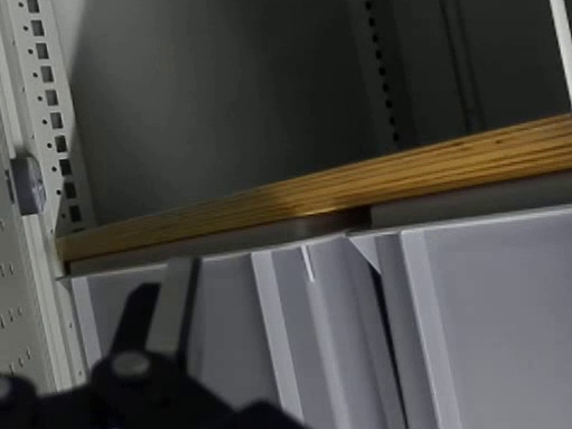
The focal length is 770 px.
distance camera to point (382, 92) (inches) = 45.9
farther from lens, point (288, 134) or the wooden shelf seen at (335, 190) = point (288, 134)
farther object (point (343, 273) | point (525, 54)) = point (525, 54)
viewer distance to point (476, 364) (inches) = 16.3
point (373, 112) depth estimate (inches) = 46.0
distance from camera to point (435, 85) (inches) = 45.2
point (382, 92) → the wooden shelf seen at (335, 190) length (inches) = 28.8
